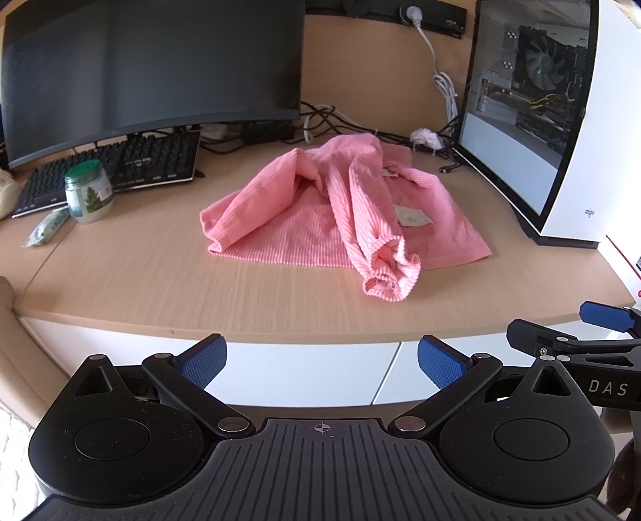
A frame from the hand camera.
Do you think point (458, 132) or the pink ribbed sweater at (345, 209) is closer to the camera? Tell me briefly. I'd say the pink ribbed sweater at (345, 209).
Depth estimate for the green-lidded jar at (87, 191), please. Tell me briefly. I'd say 32.6 cm.
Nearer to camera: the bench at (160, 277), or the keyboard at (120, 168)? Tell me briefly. Closer: the bench
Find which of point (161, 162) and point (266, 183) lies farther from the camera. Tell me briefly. Probably point (161, 162).
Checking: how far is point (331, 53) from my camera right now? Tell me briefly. 52.9 cm.
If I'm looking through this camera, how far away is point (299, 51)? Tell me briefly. 38.1 cm or so.
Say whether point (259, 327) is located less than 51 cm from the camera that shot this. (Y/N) Y
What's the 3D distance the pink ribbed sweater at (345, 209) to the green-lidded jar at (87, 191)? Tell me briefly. The distance is about 36.6 cm.
